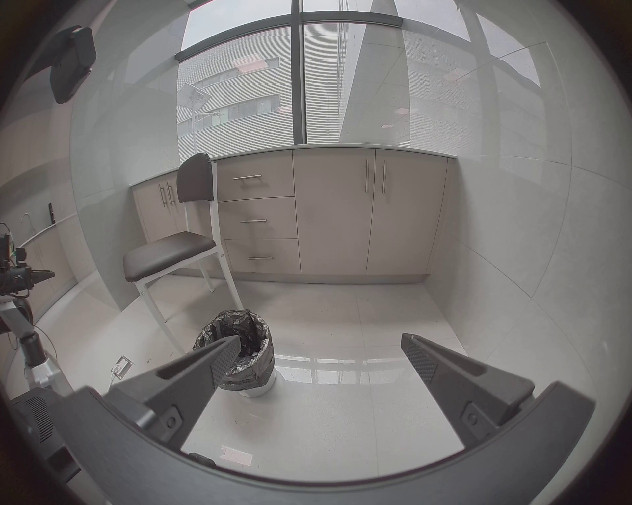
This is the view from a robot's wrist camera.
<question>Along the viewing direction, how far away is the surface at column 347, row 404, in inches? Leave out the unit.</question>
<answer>17.8</answer>
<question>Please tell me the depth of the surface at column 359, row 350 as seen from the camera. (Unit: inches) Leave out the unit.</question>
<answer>25.7</answer>
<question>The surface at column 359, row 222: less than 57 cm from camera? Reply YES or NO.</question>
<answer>NO</answer>
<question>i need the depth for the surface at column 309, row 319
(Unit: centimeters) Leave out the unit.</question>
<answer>82.9</answer>
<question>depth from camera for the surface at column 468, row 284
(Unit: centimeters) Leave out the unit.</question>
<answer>59.7</answer>
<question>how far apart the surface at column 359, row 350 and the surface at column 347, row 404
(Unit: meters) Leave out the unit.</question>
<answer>0.237</answer>
